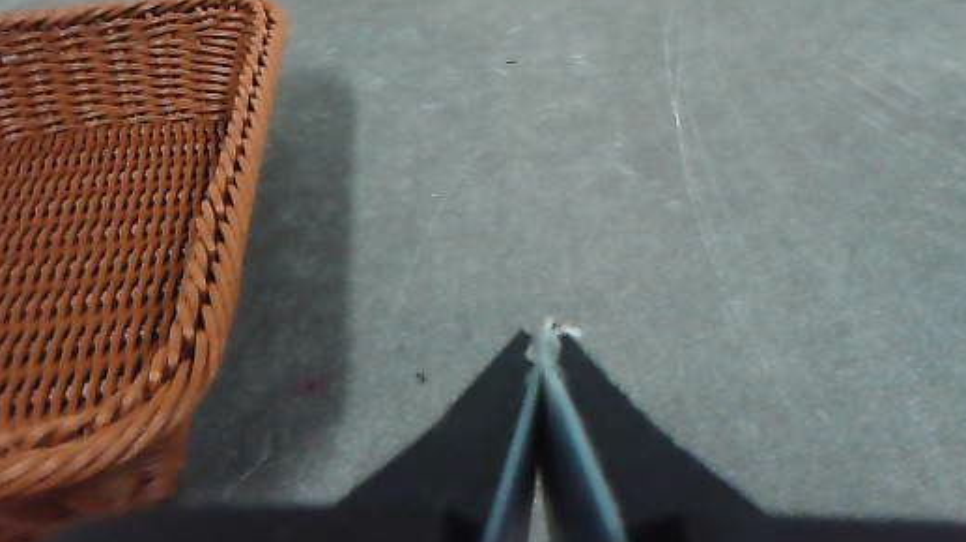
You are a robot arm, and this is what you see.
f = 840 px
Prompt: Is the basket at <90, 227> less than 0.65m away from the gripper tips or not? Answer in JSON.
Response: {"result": true}

